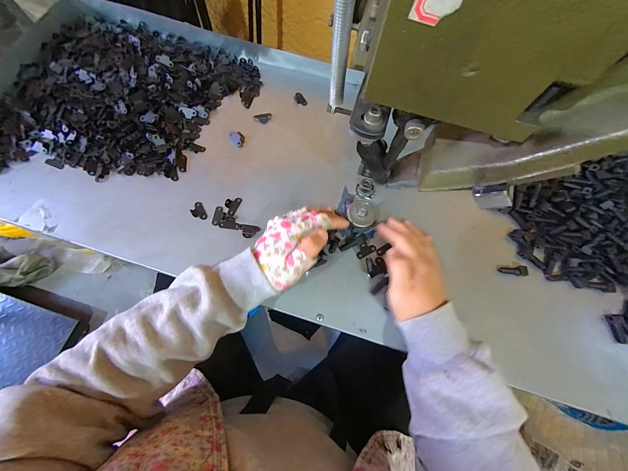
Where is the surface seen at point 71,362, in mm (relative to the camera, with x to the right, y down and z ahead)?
(-221, 116, 241)

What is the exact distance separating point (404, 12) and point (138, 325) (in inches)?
12.33

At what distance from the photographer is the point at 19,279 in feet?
3.360

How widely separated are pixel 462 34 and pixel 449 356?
267 millimetres

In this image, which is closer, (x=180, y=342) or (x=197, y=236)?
(x=180, y=342)

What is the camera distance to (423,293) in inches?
11.03

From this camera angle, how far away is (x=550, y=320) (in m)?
0.353

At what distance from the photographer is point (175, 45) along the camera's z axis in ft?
1.494

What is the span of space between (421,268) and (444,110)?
0.639ft

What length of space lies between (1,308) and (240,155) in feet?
4.031

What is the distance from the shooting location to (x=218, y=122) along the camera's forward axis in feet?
1.402

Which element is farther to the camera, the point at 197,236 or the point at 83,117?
the point at 83,117

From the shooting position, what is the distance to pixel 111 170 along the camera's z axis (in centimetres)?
39.3

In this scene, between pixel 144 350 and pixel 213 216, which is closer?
pixel 144 350

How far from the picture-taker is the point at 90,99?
0.412 m

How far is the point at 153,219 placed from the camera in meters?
0.373

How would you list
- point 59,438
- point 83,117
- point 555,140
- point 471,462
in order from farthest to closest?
point 83,117, point 471,462, point 59,438, point 555,140

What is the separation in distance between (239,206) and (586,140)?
34.8cm

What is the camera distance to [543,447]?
1.732ft

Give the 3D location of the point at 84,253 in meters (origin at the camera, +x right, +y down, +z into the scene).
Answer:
(-1.000, 0.079, 1.151)

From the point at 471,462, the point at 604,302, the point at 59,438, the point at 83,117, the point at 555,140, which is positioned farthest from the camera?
the point at 83,117

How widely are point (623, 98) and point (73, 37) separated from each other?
0.701 metres

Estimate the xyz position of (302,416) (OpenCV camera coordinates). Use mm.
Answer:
(-16, 253, 369)
